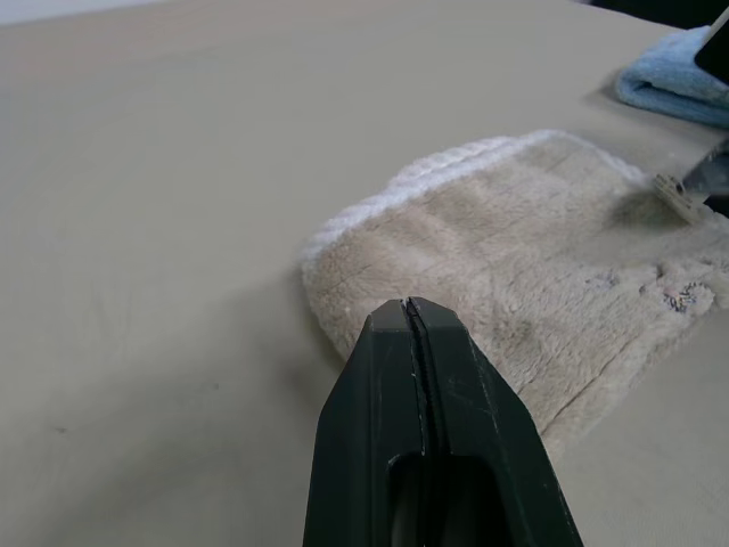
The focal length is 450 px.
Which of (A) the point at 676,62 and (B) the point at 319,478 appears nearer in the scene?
(B) the point at 319,478

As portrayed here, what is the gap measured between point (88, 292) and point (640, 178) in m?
0.27

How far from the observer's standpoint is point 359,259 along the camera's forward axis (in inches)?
5.89

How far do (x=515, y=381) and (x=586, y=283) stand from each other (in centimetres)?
5.3

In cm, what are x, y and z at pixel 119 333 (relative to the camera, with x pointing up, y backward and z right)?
(-2.4, -18.3, -10.1)

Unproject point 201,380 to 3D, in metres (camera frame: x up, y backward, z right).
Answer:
(-0.039, -0.166, -0.061)

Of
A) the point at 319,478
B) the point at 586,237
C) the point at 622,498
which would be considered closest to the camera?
the point at 319,478

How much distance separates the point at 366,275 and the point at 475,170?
8.8 cm

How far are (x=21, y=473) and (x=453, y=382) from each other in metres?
0.15

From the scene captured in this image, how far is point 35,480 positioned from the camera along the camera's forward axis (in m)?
0.14

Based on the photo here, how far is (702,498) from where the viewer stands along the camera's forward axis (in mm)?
139

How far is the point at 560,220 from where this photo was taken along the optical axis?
18.9 cm

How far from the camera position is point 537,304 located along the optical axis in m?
0.14

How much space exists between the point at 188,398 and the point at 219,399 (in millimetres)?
11

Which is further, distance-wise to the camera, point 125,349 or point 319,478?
point 125,349

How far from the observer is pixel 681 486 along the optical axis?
0.14m

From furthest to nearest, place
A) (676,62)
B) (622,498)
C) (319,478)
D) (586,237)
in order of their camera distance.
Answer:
1. (676,62)
2. (586,237)
3. (622,498)
4. (319,478)

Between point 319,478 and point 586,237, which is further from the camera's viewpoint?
point 586,237

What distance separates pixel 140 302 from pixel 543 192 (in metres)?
0.19

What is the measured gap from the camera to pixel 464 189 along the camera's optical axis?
188 millimetres

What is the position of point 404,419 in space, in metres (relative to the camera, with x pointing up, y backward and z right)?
(-0.020, -0.061, 0.005)

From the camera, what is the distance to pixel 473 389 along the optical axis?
2.59 inches

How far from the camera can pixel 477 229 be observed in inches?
6.82
